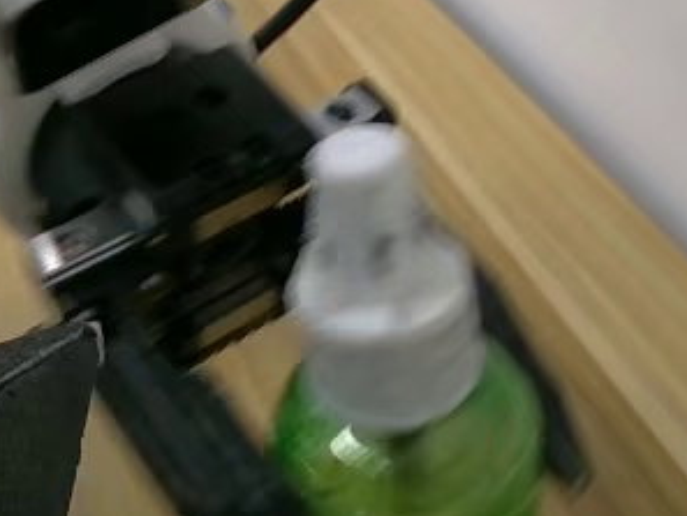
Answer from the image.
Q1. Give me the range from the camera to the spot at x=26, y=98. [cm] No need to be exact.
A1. 16 cm

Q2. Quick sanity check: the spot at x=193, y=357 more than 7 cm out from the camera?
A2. Yes

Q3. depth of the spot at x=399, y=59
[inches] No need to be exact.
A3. 19 in

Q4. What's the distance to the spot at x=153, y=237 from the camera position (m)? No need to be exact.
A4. 0.15 m

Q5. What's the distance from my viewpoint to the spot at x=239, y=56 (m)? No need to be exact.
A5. 0.17 m

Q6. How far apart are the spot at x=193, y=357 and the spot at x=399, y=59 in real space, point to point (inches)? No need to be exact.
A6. 13 in

